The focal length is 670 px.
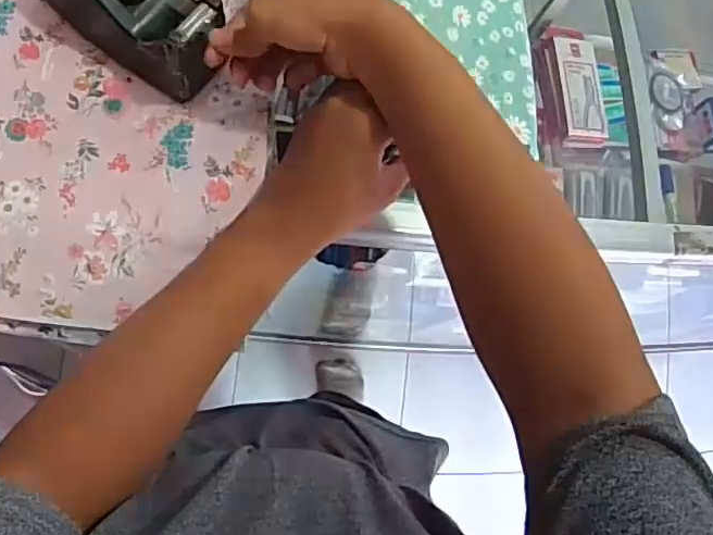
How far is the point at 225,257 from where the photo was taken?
429 mm

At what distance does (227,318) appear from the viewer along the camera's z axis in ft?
1.412

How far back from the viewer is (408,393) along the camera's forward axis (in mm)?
1558

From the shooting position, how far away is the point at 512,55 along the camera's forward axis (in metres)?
0.483

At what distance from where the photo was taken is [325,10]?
1.248 ft

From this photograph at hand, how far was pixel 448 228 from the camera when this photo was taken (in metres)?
0.382

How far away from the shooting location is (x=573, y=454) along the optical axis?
0.320 meters
